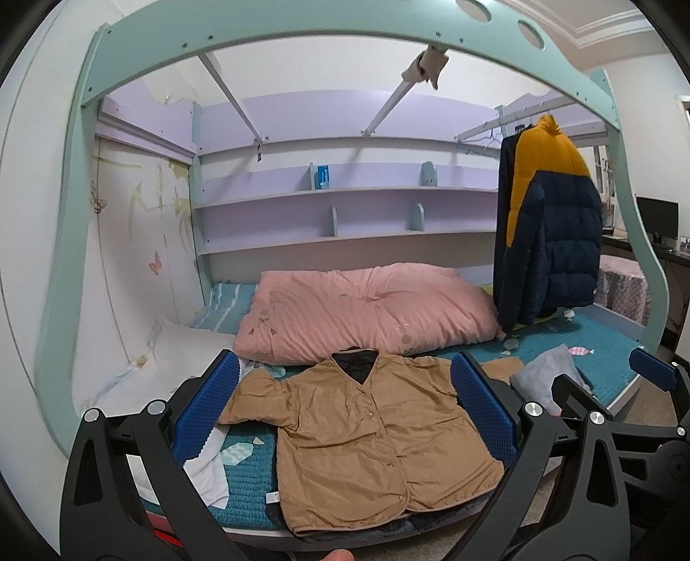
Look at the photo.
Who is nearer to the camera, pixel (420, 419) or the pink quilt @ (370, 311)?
That would be pixel (420, 419).
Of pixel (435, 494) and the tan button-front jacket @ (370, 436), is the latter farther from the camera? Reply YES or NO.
YES
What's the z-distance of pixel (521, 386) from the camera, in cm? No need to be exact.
Roughly 60 cm.
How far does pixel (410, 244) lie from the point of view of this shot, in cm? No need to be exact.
I'd estimate 143 cm.
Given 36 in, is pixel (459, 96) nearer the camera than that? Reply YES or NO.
NO
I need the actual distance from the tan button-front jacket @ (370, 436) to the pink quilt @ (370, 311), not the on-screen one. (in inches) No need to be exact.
18 in or so.
